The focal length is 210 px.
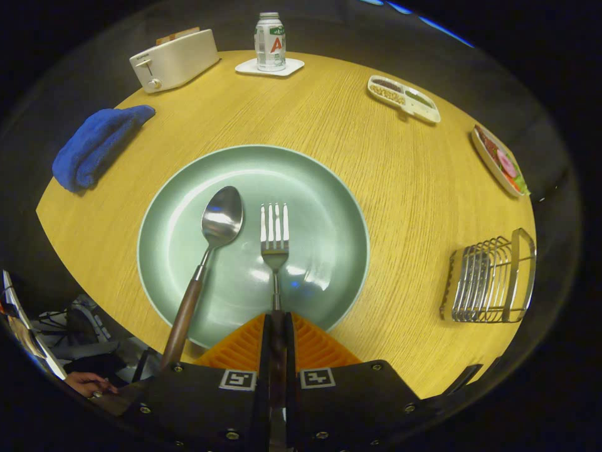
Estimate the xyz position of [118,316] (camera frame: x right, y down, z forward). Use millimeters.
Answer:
(-181, 103, 124)

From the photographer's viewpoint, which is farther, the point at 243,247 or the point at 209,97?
the point at 209,97

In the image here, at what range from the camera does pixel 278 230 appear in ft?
0.574

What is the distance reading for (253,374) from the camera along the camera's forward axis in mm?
61

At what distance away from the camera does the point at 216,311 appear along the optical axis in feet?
0.474

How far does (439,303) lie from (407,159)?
200mm

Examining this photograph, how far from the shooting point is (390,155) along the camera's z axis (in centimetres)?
23.0

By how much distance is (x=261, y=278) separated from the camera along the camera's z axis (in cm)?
16.0

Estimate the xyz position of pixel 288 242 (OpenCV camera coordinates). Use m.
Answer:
(-0.010, 0.016, 0.173)

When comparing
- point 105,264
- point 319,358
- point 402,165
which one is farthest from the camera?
point 402,165

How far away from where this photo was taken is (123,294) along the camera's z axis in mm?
136

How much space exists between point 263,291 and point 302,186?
0.115 m

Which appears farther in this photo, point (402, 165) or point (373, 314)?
point (402, 165)

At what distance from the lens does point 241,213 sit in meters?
0.174

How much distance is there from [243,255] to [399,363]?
0.199 meters

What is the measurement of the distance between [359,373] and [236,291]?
12.2 centimetres

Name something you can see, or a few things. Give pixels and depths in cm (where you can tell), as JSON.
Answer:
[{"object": "fork", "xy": [274, 235], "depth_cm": 17.3}, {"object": "pale green plate", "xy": [331, 207], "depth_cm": 18.4}, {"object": "white toaster", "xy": [174, 59]}, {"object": "spoon", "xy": [220, 220], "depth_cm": 16.7}, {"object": "wire cutlery holder", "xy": [491, 279]}, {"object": "can", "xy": [269, 41]}]

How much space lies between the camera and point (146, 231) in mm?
145
